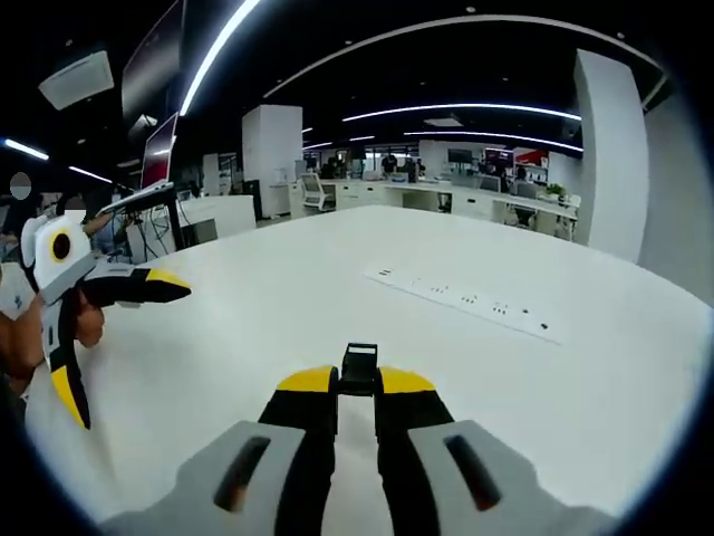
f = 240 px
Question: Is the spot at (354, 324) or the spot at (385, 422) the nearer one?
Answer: spot at (385, 422)

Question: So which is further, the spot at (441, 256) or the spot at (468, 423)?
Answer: spot at (441, 256)

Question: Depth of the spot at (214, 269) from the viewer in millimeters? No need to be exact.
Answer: 385

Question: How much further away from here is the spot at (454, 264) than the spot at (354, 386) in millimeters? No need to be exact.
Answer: 267

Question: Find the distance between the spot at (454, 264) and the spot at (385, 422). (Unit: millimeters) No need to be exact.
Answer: 351

